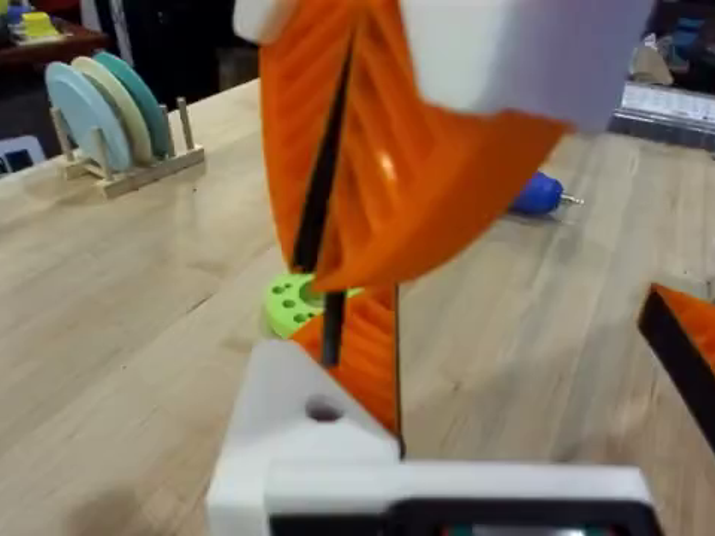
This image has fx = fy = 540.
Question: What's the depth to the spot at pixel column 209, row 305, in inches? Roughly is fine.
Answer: Roughly 17 inches.

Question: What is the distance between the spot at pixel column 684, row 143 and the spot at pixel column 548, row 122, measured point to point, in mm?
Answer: Roughly 787 millimetres.

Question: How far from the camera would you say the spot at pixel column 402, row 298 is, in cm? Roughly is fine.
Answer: Roughly 45 centimetres.

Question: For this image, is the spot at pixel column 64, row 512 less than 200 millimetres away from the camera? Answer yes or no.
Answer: No.

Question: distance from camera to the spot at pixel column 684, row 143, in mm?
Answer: Roughly 741 millimetres.

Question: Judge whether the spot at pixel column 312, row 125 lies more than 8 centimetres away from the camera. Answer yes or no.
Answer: Yes.

